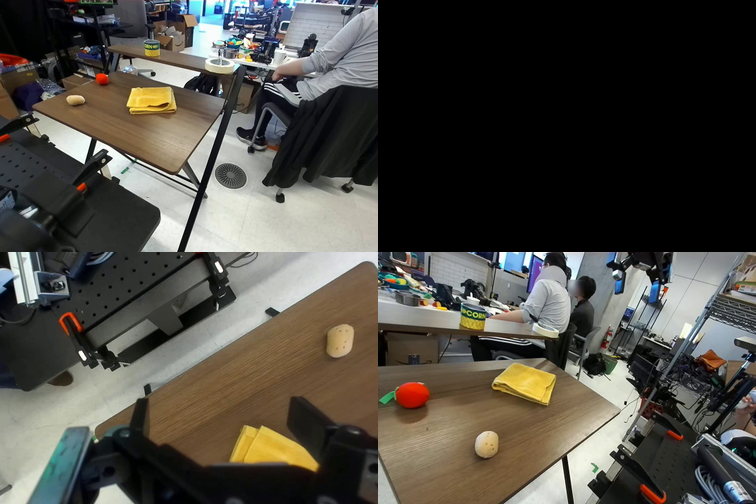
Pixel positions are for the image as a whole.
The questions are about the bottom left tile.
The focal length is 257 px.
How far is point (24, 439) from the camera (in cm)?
136.1
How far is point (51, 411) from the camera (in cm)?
133.2
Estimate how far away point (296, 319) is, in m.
0.48
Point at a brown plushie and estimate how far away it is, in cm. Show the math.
Location: (340, 341)
Opposite edges: (339, 357), (340, 324)
Size in pixels = √((340 − 339)² + (357 − 324)²) = 33 px
Actual size ≈ 5.8 cm
Distance from the camera = focal length × actual size ÷ size in pixels = 257 × 5.8 ÷ 33 = 45.2 cm
